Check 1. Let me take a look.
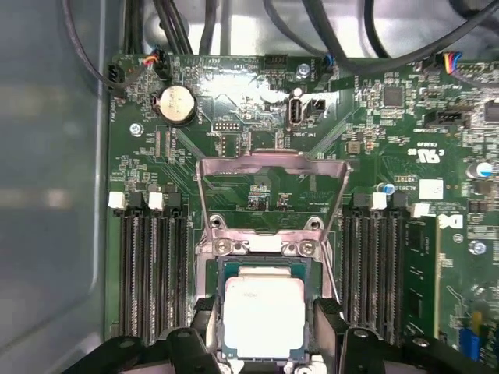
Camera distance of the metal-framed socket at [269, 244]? 6.7 inches
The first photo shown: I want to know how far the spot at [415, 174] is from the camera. 6.9 inches
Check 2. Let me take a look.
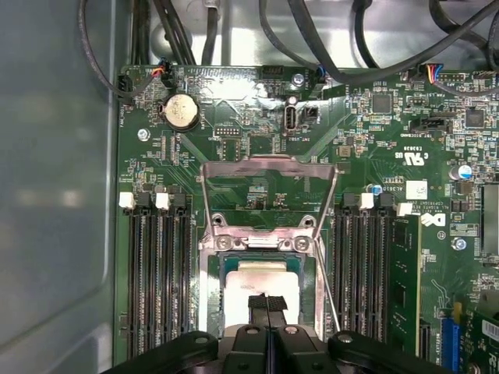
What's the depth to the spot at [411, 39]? 8.1 inches
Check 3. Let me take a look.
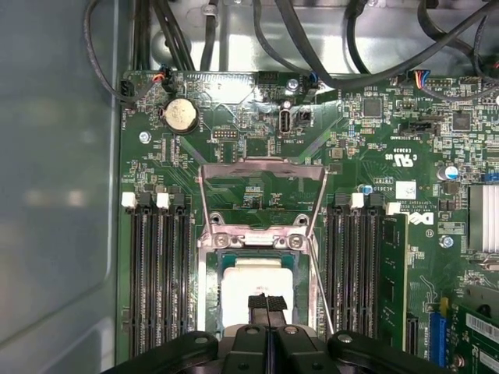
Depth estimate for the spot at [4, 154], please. 4.3 inches
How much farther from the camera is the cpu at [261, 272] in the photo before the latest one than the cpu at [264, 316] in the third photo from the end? 1.1 inches
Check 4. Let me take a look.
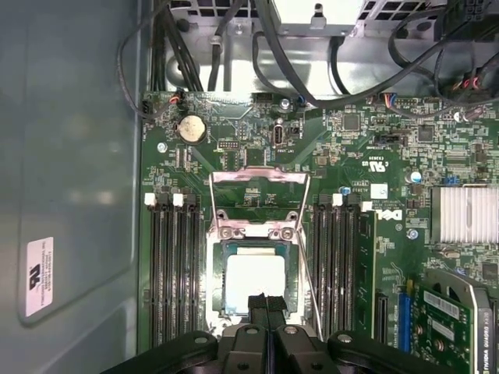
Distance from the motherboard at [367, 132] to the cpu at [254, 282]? 5.7 inches
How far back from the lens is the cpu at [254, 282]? 9.1 inches
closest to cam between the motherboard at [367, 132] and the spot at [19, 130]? the spot at [19, 130]
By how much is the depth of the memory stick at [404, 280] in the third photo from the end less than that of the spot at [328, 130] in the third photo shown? 1.3 inches
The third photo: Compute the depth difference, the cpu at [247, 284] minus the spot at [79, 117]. 1.2 inches
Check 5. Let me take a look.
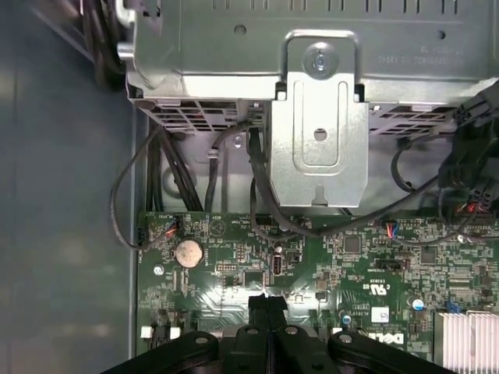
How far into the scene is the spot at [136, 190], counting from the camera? 9.2 inches
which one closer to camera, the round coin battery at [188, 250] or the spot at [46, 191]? the spot at [46, 191]
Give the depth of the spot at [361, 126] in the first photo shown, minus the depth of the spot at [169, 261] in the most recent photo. -2.3 inches
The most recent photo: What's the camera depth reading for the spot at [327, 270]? 9.3 inches
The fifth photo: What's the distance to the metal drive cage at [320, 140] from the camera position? 6.0 inches
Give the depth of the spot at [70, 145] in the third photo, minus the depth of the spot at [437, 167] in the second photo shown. -1.6 inches
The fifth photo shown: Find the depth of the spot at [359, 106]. 6.0 inches
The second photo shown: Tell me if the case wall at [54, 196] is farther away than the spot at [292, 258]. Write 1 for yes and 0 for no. 0
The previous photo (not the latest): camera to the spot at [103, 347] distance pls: 7.6 inches
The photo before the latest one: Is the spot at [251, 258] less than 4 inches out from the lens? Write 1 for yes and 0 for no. 0
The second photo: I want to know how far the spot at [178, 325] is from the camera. 7.4 inches
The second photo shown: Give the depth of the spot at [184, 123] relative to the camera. 7.3 inches
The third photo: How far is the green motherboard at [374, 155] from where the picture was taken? 7.9 inches
